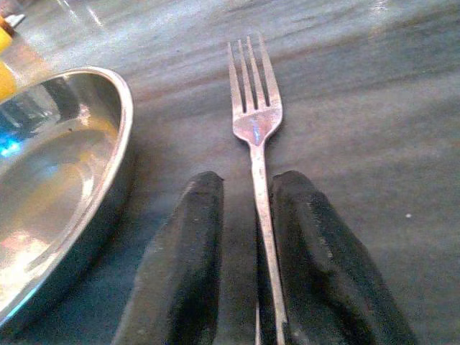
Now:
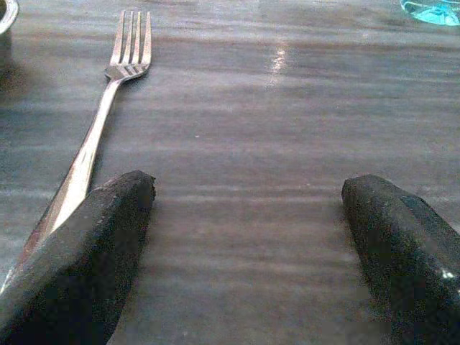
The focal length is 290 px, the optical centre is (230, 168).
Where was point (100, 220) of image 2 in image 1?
on the gripper
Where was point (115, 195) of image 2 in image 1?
on the gripper
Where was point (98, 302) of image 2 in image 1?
on the gripper
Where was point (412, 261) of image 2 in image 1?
on the gripper
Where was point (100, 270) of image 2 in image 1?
on the gripper
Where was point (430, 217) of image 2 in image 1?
on the gripper
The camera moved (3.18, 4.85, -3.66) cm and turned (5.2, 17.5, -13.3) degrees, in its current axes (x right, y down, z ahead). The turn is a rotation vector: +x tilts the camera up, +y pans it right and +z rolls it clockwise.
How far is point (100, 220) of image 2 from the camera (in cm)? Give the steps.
Same point in image 1: it moves with the camera, so can't triangulate
Depth by eye ≈ 6.6 cm
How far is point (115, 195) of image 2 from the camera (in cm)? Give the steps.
Same point in image 1: it moves with the camera, so can't triangulate
Depth by eye ≈ 7.4 cm
